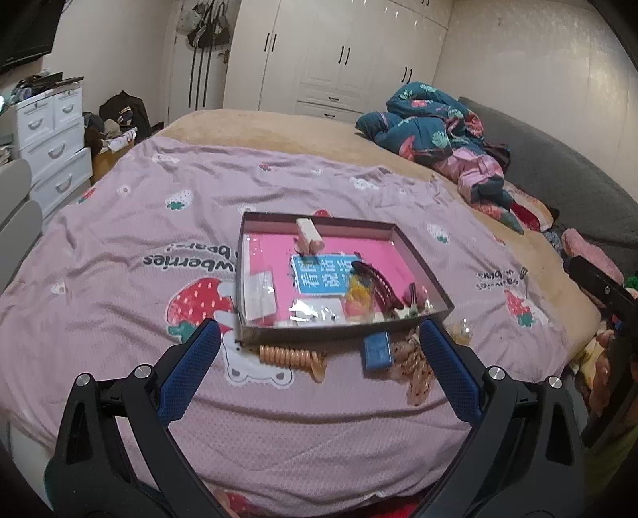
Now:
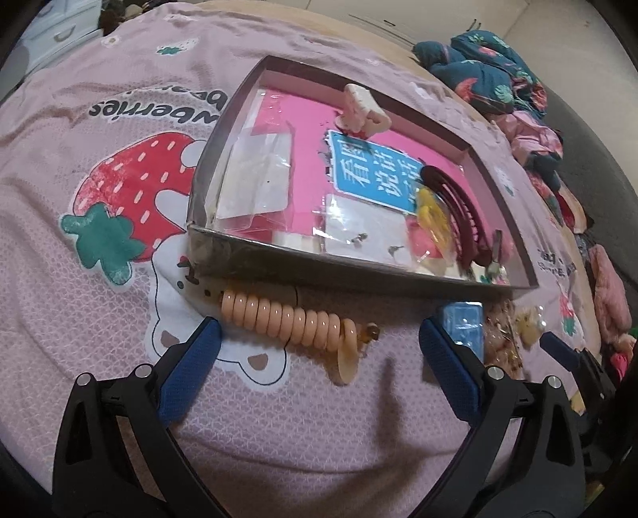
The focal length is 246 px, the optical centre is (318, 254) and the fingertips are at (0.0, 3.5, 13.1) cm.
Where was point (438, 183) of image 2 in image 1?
[364, 269]
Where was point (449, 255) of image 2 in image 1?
[369, 312]
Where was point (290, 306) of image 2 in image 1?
[287, 349]
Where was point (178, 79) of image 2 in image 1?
[195, 236]
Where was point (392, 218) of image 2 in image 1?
[333, 301]
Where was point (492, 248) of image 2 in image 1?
[404, 297]
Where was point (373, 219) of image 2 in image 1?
[321, 305]
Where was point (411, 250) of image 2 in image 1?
[345, 315]
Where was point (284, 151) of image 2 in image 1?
[269, 283]
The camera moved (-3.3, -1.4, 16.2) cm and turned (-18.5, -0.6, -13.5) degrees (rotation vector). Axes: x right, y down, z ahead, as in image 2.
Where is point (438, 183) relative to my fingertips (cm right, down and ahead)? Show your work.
Same point in image 1: (364, 269)
Lens distortion: too large to triangulate
Estimated depth ≈ 20.5 cm
Right of the camera ≈ 11.3 cm
Down from the camera ≈ -6.6 cm
Offset = (right, down, depth) - fingertips = (11.3, -6.6, 20.5) - (0.0, 3.5, 13.1) = (11.3, -10.1, 7.4) cm
Between the fingers? no
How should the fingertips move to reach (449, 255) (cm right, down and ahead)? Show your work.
Same point in image 1: (369, 312)
Lens distortion: too large to triangulate
Estimated depth ≈ 16.8 cm
Right of the camera ≈ 10.0 cm
Down from the camera ≈ 0.1 cm
Offset = (right, down, depth) - fingertips = (10.0, 0.1, 16.8) - (0.0, 3.5, 13.1) = (10.0, -3.4, 3.7) cm
Between the fingers? no
